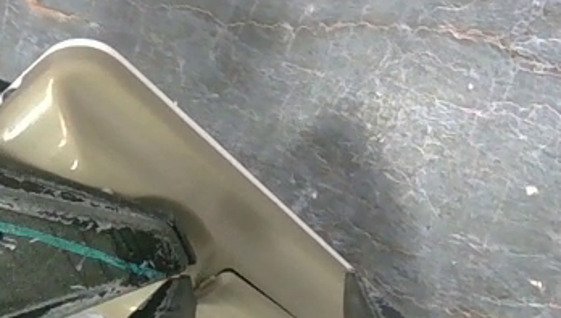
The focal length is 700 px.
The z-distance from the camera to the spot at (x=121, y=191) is 0.14 meters.
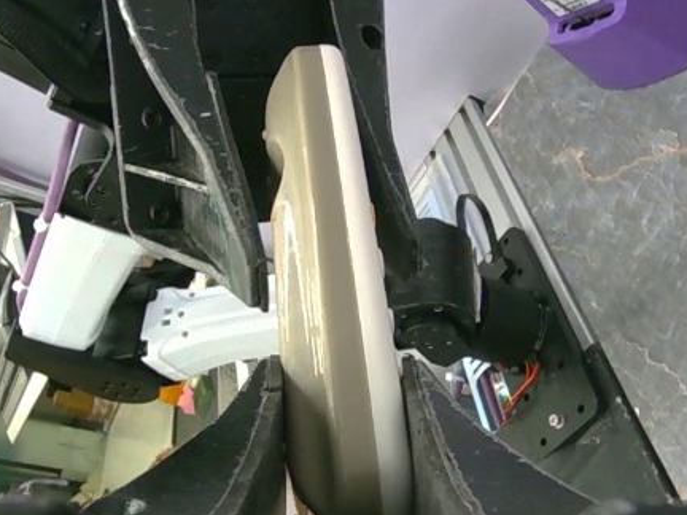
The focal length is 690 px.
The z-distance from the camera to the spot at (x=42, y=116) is 0.71 meters.
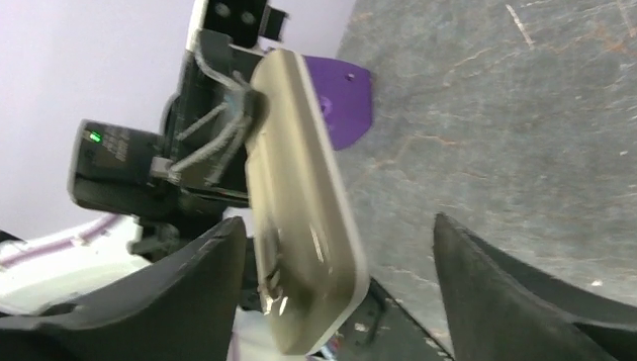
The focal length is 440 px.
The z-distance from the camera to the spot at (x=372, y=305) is 0.50 meters.
